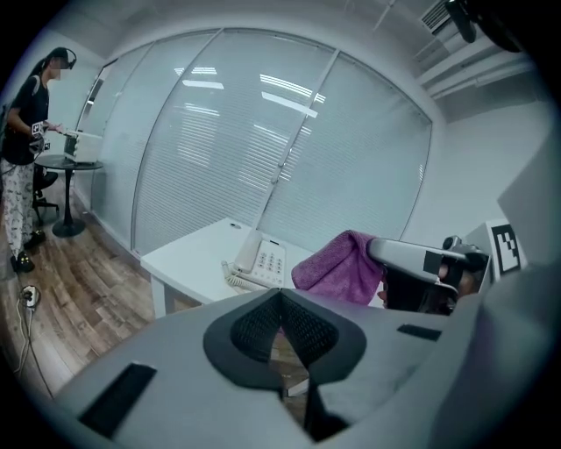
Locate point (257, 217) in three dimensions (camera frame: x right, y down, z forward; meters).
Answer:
(-0.150, -0.036, 0.821)

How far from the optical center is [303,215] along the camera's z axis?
0.85 m

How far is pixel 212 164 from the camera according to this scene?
2.523ft

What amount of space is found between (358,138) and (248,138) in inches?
28.98

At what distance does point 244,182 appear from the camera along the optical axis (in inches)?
31.37

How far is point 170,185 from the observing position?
0.79 m

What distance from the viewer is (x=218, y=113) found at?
696mm

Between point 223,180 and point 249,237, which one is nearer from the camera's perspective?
point 249,237

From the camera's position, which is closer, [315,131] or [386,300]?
[386,300]

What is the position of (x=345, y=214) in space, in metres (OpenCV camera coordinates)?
(0.440, -0.063, 0.849)

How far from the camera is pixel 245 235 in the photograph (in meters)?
0.68

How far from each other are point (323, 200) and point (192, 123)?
1074mm

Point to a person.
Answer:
[25,132]

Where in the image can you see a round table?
(67, 164)

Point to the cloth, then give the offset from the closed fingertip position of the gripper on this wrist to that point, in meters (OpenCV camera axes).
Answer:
(341, 266), offset (0.066, -0.001, 0.040)

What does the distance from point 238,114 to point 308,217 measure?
0.83m

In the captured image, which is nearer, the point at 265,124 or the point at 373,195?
the point at 265,124

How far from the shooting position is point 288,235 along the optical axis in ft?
2.88

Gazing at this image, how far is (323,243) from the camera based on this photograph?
88.9cm

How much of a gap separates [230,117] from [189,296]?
3.250 ft
